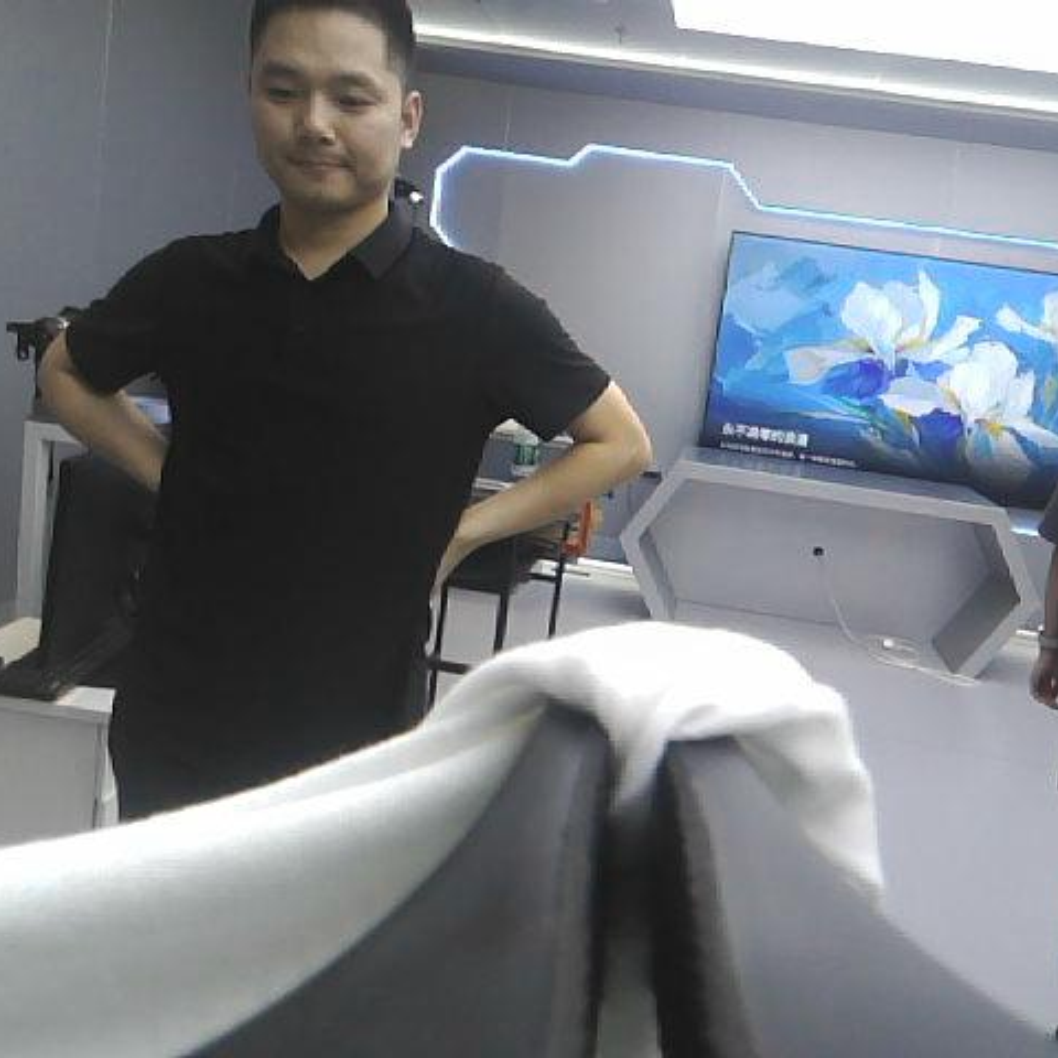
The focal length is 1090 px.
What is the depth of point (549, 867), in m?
0.082
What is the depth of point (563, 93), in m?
5.681
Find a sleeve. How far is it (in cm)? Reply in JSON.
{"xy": [541, 380], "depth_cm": 128.0}
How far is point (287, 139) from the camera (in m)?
1.150
